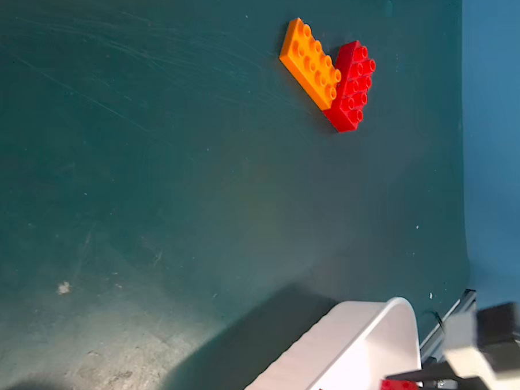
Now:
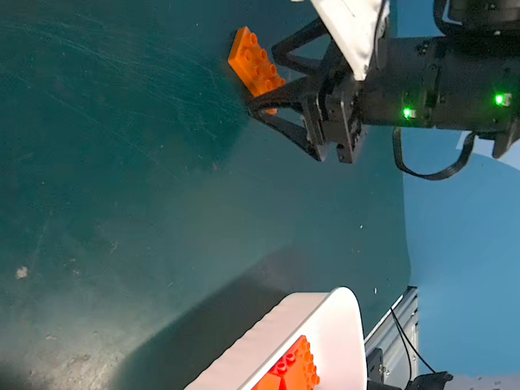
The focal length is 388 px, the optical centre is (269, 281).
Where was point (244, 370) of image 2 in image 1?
[293, 389]
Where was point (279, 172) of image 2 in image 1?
[330, 172]
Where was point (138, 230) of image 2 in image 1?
[182, 239]
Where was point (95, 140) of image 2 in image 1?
[139, 146]
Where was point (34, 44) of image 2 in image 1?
[76, 47]
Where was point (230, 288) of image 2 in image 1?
[277, 298]
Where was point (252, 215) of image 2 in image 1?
[302, 219]
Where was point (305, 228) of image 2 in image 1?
[358, 231]
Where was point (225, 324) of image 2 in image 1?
[272, 335]
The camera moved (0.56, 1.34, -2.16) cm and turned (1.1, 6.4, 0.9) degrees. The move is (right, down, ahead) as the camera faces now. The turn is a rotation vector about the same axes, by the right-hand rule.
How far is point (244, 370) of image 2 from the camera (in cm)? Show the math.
In image 1: (293, 389)
Lens distortion: small, but non-square pixels can throw off triangulation
Depth by eye ≈ 30.0 cm
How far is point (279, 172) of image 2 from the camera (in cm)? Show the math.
In image 1: (330, 172)
Lens distortion: small, but non-square pixels can throw off triangulation
Depth by eye ≈ 38.9 cm
